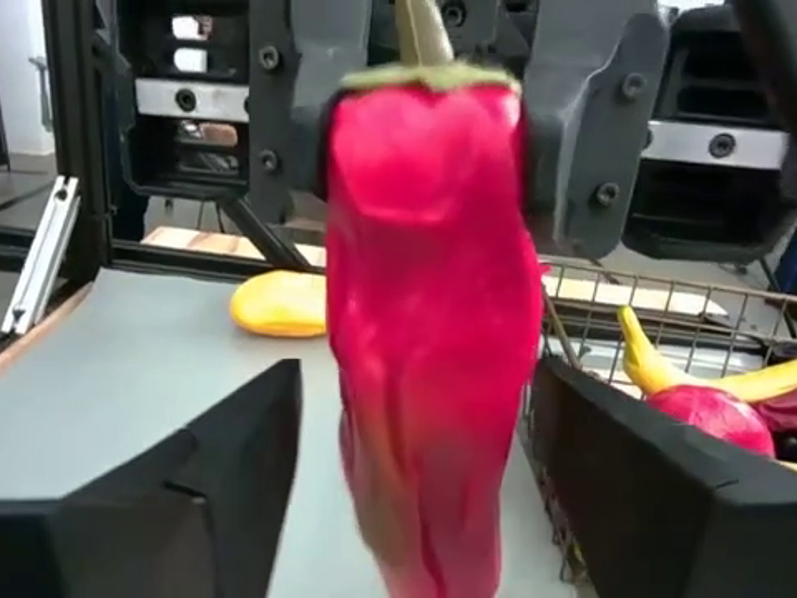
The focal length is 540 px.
[INFO] the banana at (650, 367) along-axis distance ahead of gripper: 244 mm
[INFO] side shift to align with the banana at (650, 367): 181 mm to the right
